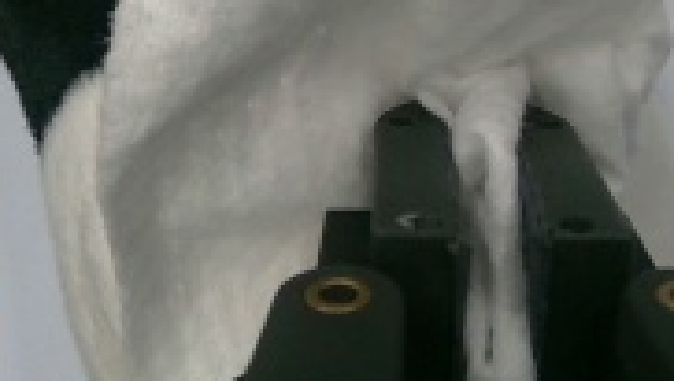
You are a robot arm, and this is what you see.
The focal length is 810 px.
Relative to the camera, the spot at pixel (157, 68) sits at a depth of 3 inches.
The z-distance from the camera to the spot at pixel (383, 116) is 4 inches.
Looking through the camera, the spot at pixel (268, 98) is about 4 inches away.
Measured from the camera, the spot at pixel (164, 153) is 4 inches away.
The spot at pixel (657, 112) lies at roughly 9 inches from the camera.
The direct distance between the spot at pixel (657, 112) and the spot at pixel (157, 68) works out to 7 inches.
